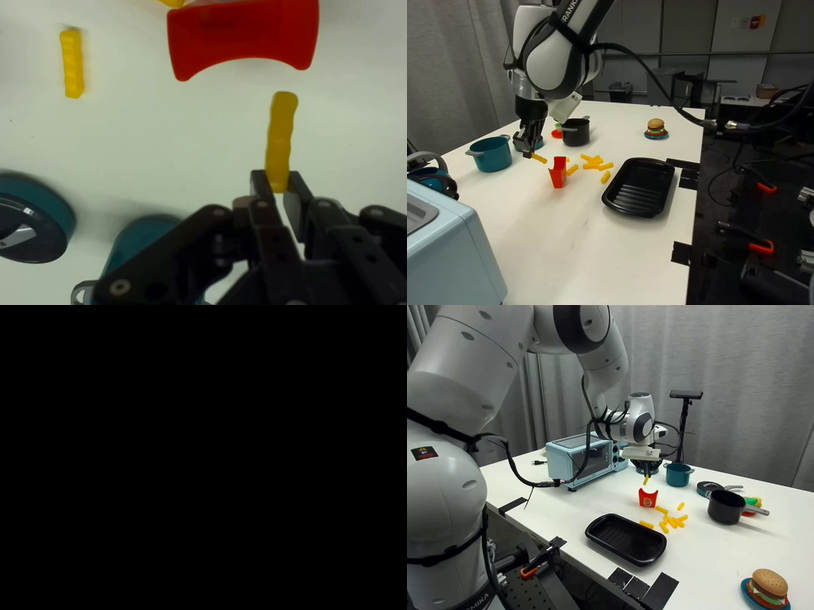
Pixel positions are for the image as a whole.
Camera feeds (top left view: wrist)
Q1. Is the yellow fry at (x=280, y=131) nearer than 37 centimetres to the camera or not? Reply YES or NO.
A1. YES

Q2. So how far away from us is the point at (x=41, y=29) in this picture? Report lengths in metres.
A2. It's 0.237 metres away.

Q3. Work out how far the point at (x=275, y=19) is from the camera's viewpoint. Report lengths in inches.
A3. It's about 6.2 inches away.

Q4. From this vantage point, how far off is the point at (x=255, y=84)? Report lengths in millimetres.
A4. Estimated at 246 millimetres.

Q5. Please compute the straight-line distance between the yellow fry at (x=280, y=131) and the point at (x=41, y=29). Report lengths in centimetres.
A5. I get 19.6 centimetres.

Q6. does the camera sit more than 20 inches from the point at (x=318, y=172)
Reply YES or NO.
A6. NO

